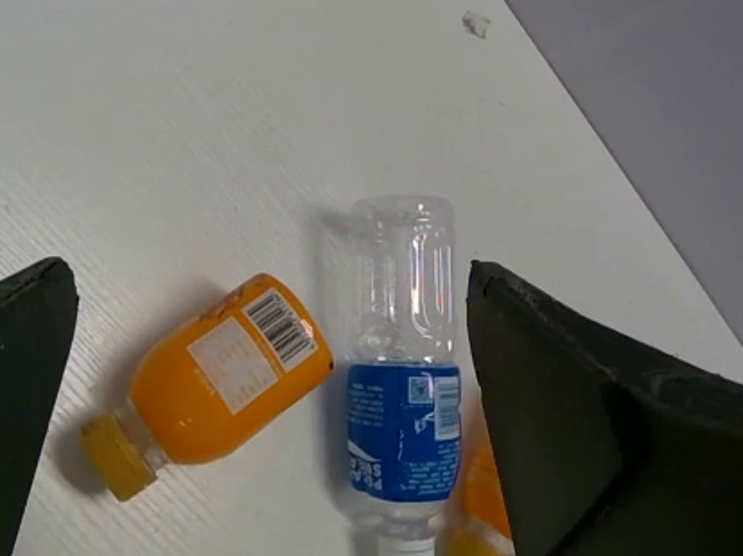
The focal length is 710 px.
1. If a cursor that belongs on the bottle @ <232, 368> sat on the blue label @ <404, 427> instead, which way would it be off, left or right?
Right.
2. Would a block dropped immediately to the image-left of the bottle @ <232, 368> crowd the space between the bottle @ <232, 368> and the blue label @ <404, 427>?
No.
